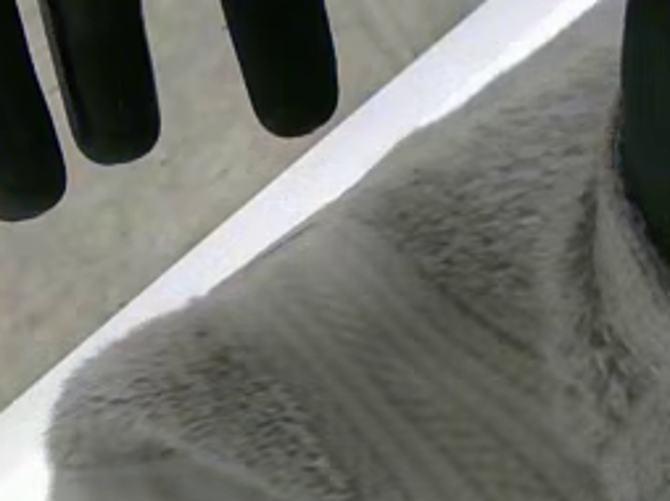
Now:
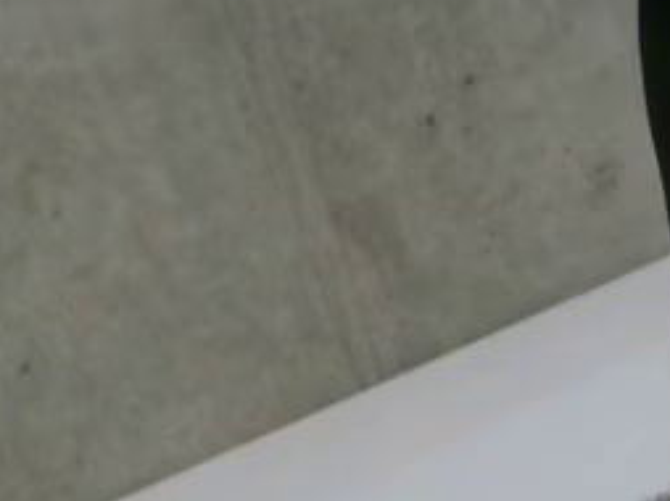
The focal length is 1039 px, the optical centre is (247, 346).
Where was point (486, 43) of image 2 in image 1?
out of view
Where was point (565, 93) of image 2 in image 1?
out of view
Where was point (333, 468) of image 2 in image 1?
[380, 144]
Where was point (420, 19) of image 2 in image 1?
out of view
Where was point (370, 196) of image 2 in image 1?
out of view
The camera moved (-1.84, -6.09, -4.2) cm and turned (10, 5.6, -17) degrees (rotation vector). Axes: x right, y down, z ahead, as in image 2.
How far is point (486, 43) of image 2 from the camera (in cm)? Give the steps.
Same point in image 1: out of view, so can't triangulate
Depth by eye ≈ 70.2 cm
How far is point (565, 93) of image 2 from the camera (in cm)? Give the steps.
Same point in image 1: out of view, so can't triangulate
Depth by eye ≈ 72.1 cm
